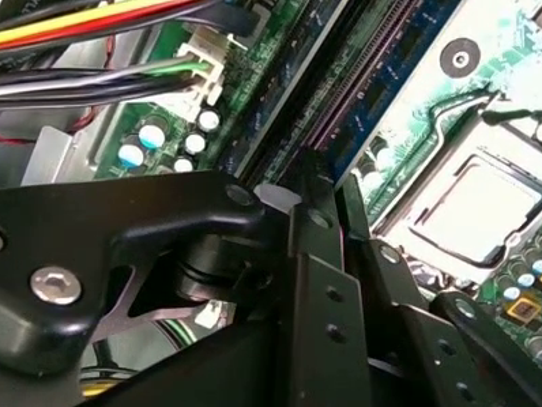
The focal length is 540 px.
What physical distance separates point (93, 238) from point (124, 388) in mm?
26

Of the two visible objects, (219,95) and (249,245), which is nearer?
(249,245)

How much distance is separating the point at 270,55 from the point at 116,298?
8.9cm

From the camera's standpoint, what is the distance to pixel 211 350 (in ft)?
0.270

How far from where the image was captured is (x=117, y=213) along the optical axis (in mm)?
95

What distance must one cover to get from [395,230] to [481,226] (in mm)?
29

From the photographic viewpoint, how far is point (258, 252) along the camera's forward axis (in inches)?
4.55

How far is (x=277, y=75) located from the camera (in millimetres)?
152

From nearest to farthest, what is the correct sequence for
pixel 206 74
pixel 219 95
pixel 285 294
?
1. pixel 285 294
2. pixel 206 74
3. pixel 219 95

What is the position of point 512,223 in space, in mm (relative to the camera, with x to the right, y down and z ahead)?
(83, 7, 184)

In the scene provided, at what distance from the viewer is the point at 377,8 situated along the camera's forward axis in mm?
150

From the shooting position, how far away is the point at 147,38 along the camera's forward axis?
16.2 cm

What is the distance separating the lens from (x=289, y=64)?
147 millimetres

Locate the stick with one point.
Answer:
(384, 68)

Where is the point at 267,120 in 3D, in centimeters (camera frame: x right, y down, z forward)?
(-0.1, -2.2, 14.5)

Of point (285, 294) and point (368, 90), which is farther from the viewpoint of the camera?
point (368, 90)

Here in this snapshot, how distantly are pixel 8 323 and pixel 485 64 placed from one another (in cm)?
14.6

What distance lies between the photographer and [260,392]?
0.255 ft
